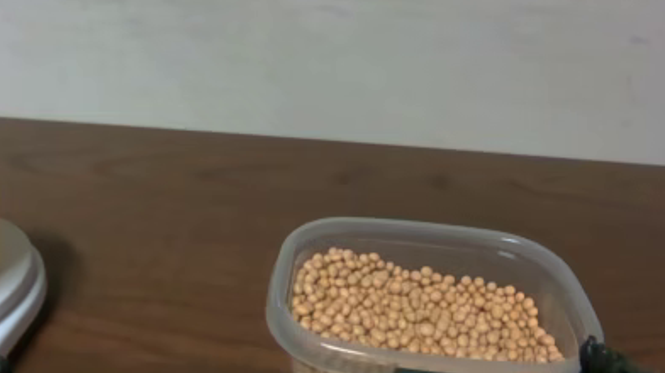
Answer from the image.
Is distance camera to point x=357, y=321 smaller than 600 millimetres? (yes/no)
Yes.
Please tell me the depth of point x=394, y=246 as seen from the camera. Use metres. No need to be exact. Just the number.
0.33
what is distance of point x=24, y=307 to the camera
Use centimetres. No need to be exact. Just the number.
31
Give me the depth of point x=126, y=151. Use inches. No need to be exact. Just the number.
22
